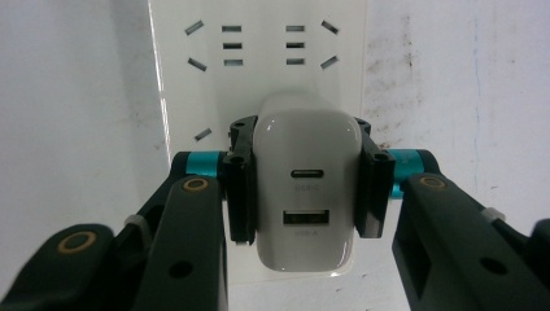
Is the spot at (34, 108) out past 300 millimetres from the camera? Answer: No.
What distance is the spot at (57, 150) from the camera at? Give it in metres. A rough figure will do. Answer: 0.14 metres from the camera.
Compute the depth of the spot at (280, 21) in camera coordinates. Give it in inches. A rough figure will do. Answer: Looks like 4 inches.
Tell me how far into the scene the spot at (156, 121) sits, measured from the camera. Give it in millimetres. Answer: Depth: 144 millimetres.
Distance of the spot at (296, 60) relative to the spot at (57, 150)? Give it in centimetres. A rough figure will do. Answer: Approximately 13 centimetres.
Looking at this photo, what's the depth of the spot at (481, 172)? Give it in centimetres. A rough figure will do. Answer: Roughly 17 centimetres from the viewpoint.
